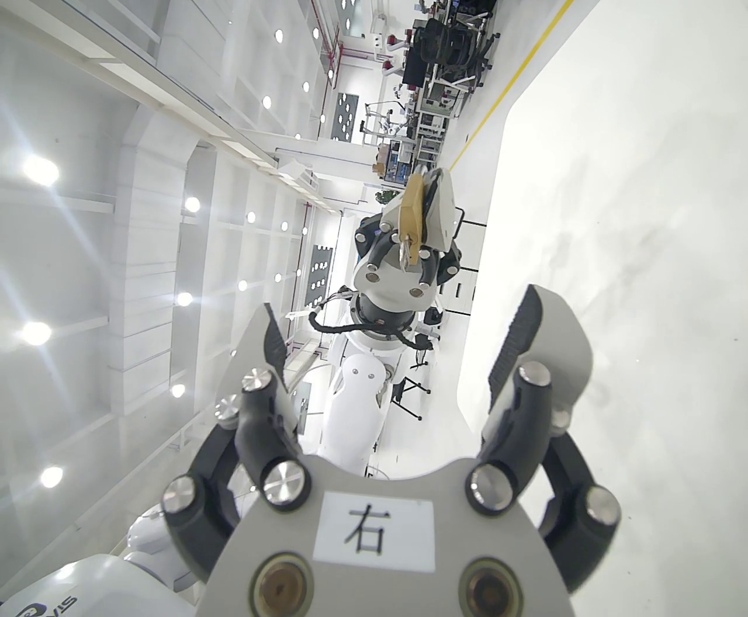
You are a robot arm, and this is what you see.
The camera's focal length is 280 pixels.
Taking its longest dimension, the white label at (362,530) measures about 0.03 m.
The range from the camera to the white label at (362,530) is 0.06 m.
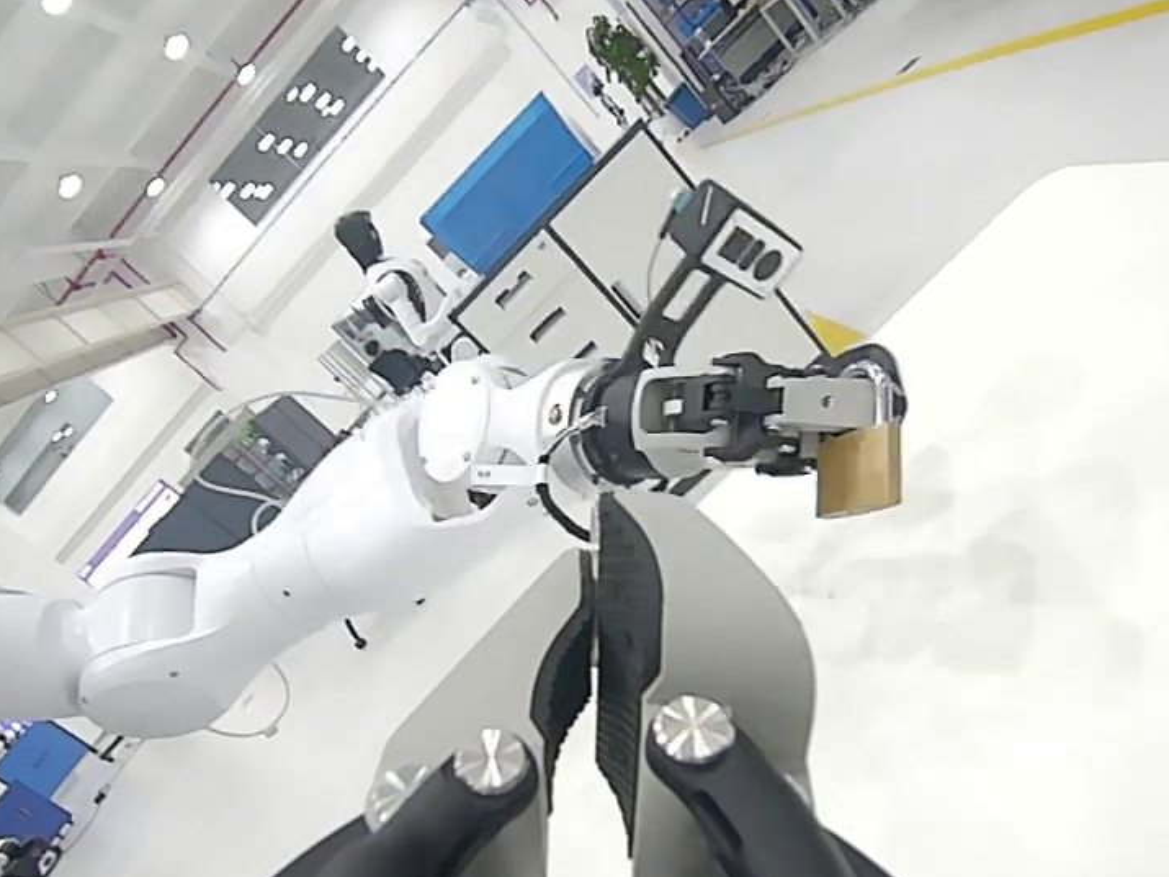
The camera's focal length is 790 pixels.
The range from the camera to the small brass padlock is 0.33 m.
